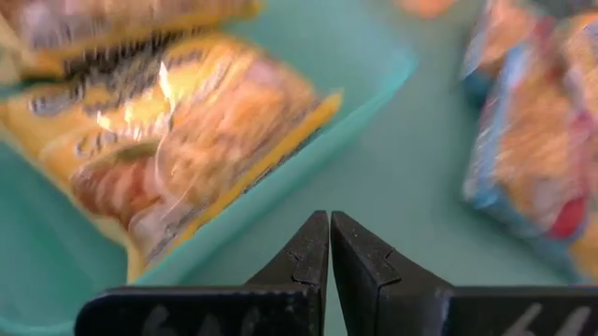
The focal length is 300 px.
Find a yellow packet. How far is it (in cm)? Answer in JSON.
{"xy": [156, 136], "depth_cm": 13.9}
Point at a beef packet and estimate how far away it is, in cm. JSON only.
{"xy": [526, 186], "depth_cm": 17.2}
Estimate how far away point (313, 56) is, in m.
0.242
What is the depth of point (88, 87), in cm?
14.9
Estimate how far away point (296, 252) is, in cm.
7.3
